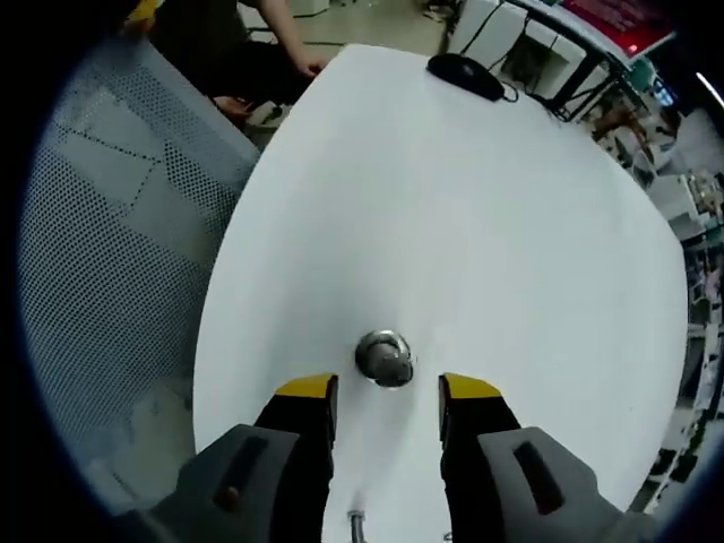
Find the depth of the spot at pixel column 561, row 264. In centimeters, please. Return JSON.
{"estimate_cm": 20}

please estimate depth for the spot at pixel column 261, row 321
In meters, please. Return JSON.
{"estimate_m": 0.16}

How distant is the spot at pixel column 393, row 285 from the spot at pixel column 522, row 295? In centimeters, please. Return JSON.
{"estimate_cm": 12}

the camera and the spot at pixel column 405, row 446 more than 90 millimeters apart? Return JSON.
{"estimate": true}

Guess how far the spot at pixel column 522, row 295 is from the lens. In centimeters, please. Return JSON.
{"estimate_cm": 19}

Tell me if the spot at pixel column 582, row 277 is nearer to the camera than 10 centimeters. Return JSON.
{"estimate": false}

